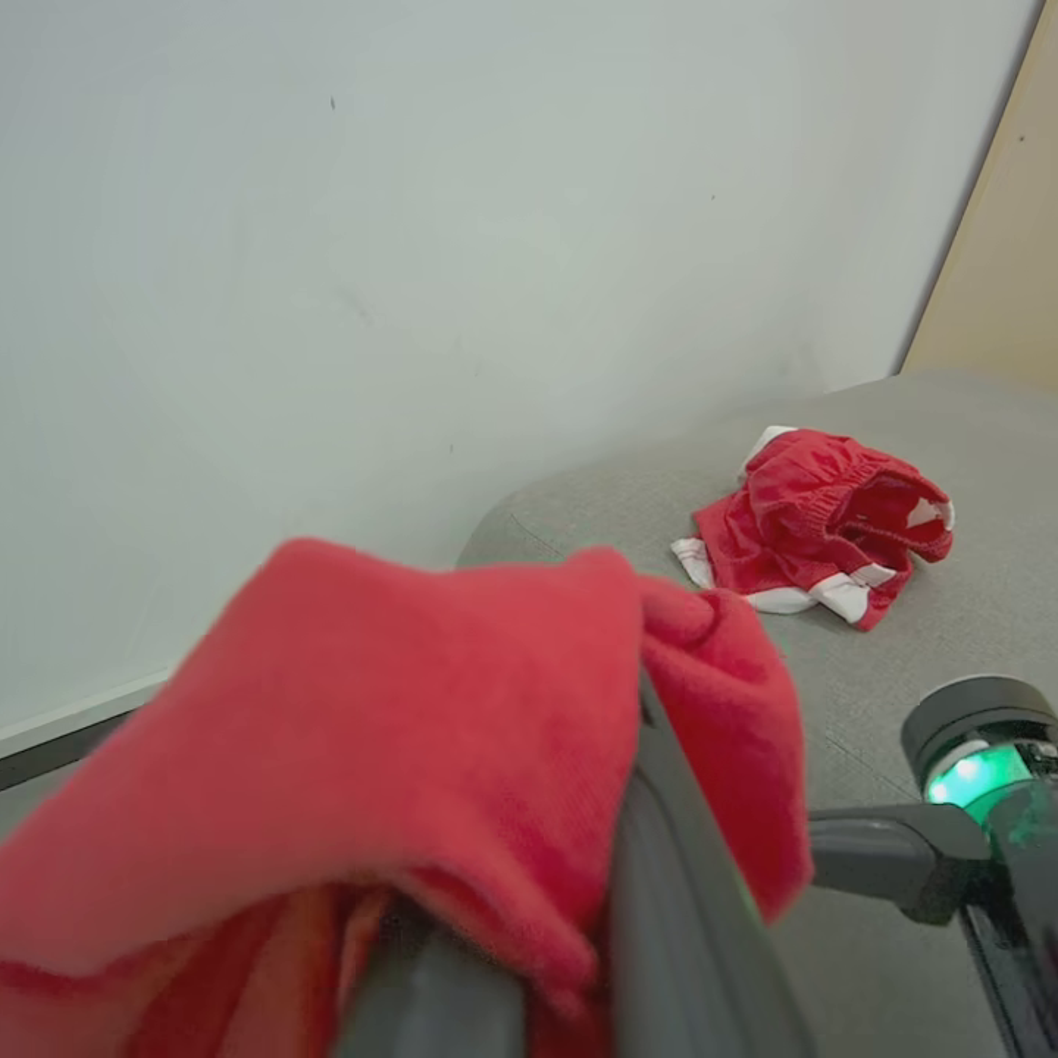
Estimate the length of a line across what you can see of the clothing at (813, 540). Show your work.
Real span ≈ 12.2 cm
Endpoints: (785, 611), (853, 441)
Apparent span = √((853 − 785)² + (611 − 441)²) = 183 px
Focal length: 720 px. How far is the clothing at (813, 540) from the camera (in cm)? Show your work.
Depth = focal length × real span / apparent span = 720 × 12.2 / 183 = 48.0 cm
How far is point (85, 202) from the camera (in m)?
0.491
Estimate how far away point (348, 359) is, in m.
0.692
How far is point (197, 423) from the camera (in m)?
0.623
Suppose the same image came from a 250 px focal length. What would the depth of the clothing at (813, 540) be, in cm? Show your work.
Depth = focal length × real span / apparent span = 250 × 12.2 / 183 = 16.7 cm
